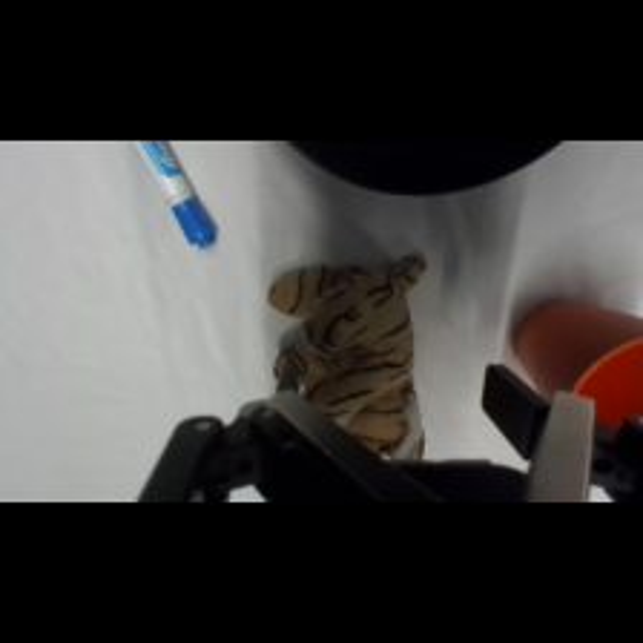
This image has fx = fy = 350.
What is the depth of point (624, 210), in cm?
21.0
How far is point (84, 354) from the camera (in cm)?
26.4
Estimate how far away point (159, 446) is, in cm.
29.1
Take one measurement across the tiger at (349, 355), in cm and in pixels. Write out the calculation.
Real span ≈ 8.8 cm
Endpoints: (279, 355), (411, 355)
Span in pixels = 411 - 279 = 132 px
